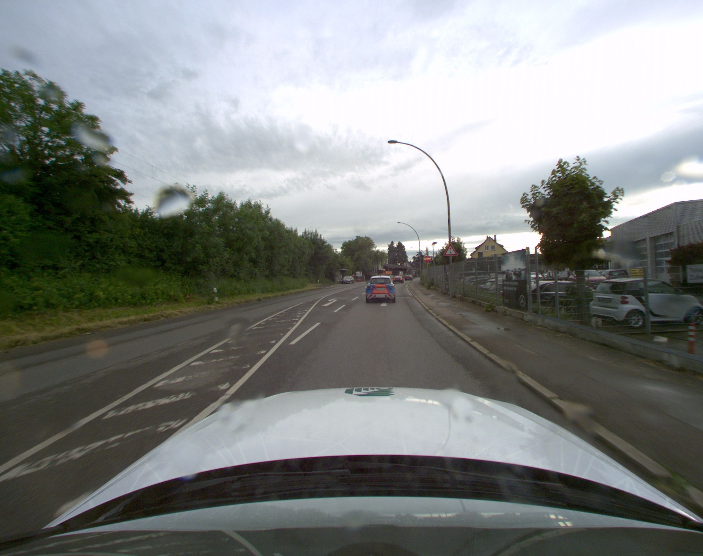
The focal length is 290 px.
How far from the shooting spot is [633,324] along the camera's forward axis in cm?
815

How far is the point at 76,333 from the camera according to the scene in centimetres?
871

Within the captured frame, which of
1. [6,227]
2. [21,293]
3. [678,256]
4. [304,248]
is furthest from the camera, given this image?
[304,248]

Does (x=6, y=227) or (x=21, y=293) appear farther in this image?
(x=6, y=227)

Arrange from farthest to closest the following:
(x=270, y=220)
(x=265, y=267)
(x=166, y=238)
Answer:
(x=270, y=220), (x=265, y=267), (x=166, y=238)

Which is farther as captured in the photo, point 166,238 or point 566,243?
point 166,238

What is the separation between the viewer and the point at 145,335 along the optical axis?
8.51m

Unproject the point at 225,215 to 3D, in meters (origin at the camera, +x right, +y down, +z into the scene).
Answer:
(-9.16, -4.47, 21.94)

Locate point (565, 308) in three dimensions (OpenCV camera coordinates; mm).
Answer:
(6681, 945, 8924)

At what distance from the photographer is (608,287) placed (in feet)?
26.5

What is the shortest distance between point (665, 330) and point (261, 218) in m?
30.8

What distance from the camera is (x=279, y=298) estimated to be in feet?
70.9

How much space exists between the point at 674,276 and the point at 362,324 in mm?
9053

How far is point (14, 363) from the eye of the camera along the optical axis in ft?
19.3

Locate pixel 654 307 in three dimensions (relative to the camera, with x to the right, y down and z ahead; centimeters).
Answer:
(865, 84, 804)

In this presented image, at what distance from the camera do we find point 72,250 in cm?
1215

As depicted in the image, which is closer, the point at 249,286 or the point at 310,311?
the point at 310,311

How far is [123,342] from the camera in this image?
24.6 ft

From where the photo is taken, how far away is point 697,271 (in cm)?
779

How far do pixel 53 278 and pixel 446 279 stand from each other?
20.0 m

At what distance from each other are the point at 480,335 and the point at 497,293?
4.59m

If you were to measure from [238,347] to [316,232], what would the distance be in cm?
4535

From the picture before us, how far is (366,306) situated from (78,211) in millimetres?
12838
